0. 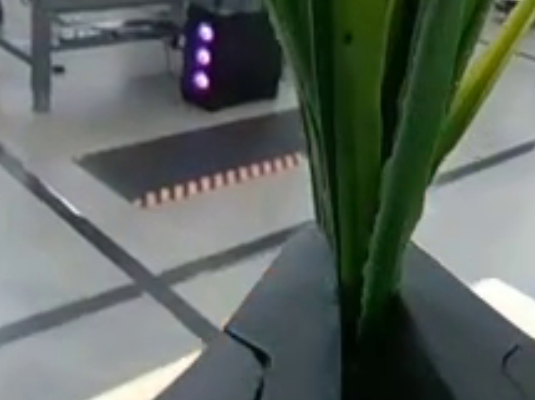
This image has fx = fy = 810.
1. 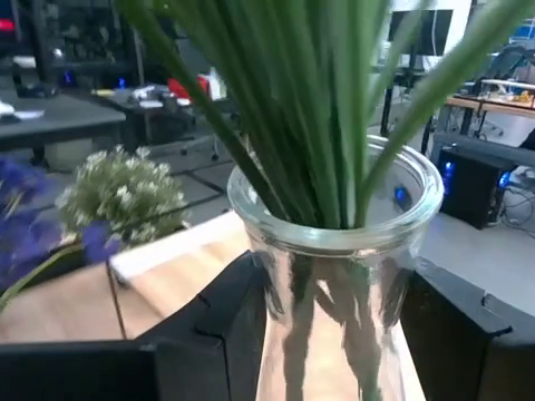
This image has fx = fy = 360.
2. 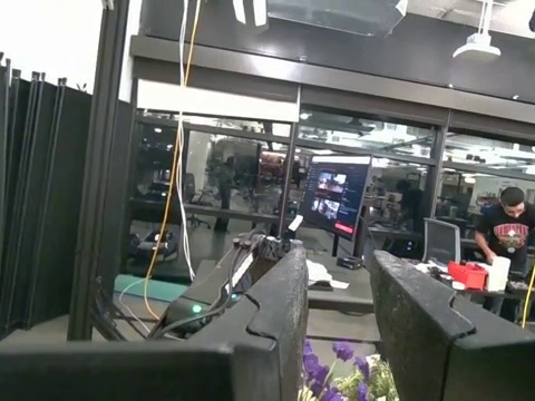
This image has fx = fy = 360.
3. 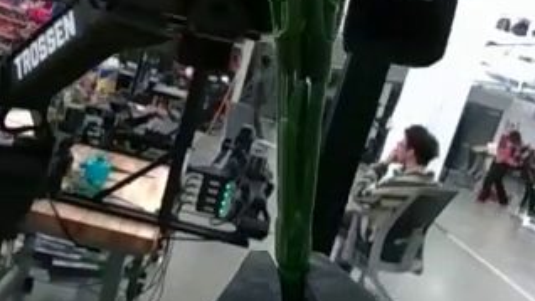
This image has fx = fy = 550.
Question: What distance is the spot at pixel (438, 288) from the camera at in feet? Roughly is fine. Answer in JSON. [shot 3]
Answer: {"answer_ft": 14}

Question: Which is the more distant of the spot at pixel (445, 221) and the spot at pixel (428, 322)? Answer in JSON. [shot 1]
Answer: {"answer": "spot at pixel (445, 221)"}

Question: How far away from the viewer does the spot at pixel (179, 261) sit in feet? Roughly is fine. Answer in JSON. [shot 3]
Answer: {"answer_ft": 12}

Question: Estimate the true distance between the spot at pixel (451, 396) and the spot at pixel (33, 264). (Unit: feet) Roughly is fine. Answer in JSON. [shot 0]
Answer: {"answer_ft": 8}

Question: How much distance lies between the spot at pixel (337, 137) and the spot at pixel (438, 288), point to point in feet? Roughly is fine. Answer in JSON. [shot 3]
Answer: {"answer_ft": 14}

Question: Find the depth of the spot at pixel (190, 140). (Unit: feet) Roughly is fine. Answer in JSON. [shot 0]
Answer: {"answer_ft": 11}

